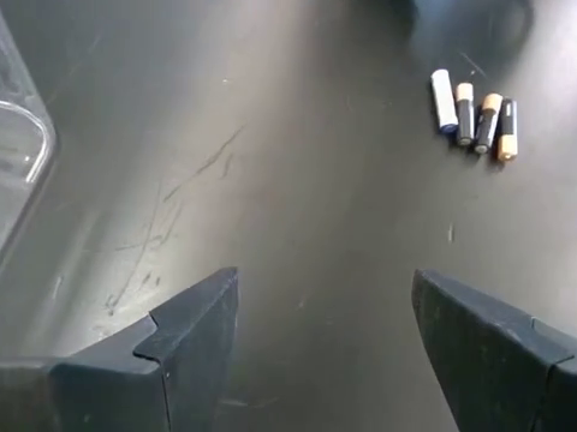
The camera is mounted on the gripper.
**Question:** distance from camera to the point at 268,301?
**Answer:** 17.6cm

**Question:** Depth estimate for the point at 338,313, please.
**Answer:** 17.8cm

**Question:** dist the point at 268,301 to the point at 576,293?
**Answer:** 16.1cm

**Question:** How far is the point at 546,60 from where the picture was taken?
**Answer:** 27.3cm

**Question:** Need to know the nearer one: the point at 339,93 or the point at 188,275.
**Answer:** the point at 188,275

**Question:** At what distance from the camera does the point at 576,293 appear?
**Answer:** 20.0cm

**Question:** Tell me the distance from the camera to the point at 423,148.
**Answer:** 22.5cm

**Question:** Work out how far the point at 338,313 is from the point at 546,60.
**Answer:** 24.2cm

